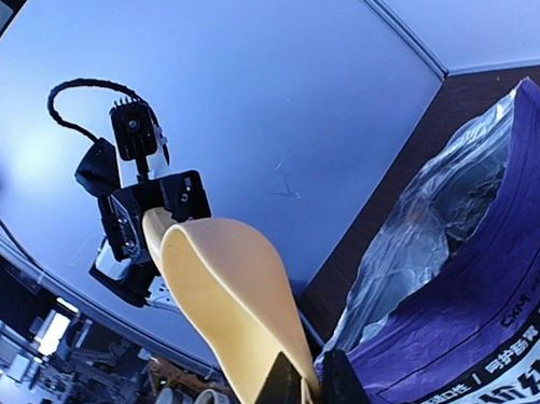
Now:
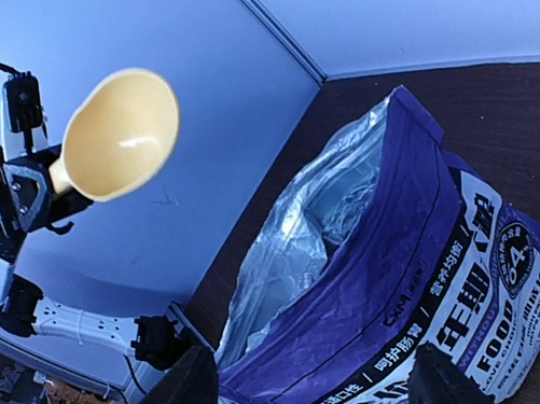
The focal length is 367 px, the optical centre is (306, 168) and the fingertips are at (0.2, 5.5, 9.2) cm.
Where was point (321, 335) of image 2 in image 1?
[437, 331]
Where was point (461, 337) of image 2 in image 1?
out of view
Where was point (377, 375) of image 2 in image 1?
[487, 377]
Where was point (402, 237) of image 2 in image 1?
[527, 234]
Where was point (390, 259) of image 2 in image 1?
[514, 256]
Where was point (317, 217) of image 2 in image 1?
[441, 211]
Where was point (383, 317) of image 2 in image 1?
[501, 316]
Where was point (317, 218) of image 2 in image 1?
[441, 212]
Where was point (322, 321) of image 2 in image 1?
[440, 317]
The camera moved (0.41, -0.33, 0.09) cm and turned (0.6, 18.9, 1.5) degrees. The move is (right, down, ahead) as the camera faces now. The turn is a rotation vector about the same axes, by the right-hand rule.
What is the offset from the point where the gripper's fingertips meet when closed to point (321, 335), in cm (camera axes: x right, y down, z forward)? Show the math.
Same point in image 1: (437, 331)
Lens distortion: too large to triangulate
Estimated depth ≈ 17.8 cm
Right of the camera ≈ 0.8 cm
Down from the camera ≈ 8.7 cm
Offset = (right, down, depth) − fingertips = (0.8, 8.7, 17.8) − (0.2, 5.5, 9.2) = (0.6, 3.2, 8.6) cm
Is that point where the fingertips would close? no
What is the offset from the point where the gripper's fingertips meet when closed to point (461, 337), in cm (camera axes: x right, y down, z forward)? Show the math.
Same point in image 1: out of view, so can't triangulate
Estimated depth ≈ 19.8 cm
Right of the camera ≈ 9.7 cm
Down from the camera ≈ 10.6 cm
Offset = (right, down, depth) − fingertips = (9.7, 10.6, 19.8) − (0.2, 5.5, 9.2) = (9.5, 5.1, 10.6) cm
Is that point where the fingertips would close? no
